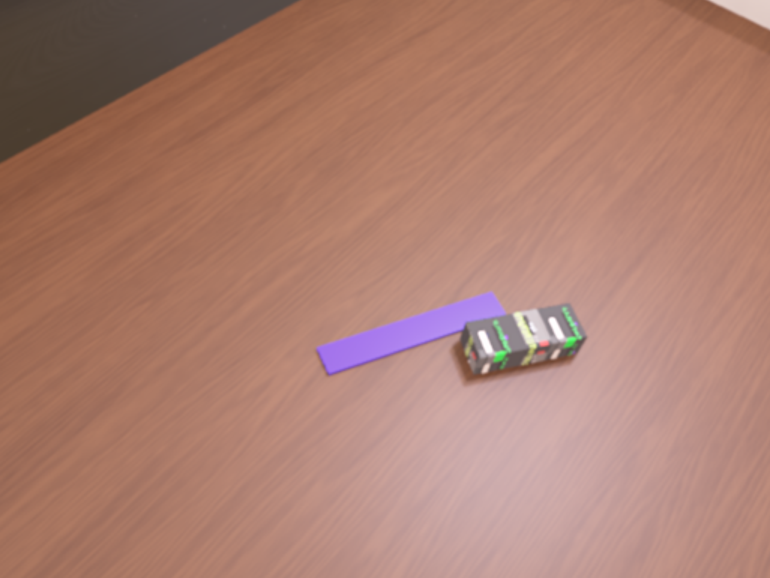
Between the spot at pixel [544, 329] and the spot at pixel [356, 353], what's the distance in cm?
About 15.0 cm
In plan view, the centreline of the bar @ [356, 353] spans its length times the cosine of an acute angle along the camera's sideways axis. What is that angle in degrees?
About 25 degrees
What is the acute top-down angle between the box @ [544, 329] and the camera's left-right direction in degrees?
About 16 degrees
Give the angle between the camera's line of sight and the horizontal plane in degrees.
About 52 degrees
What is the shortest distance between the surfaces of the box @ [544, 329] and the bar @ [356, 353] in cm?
About 0.6 cm
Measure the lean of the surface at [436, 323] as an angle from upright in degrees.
About 90 degrees
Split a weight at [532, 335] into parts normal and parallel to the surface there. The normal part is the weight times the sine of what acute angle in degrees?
About 90 degrees
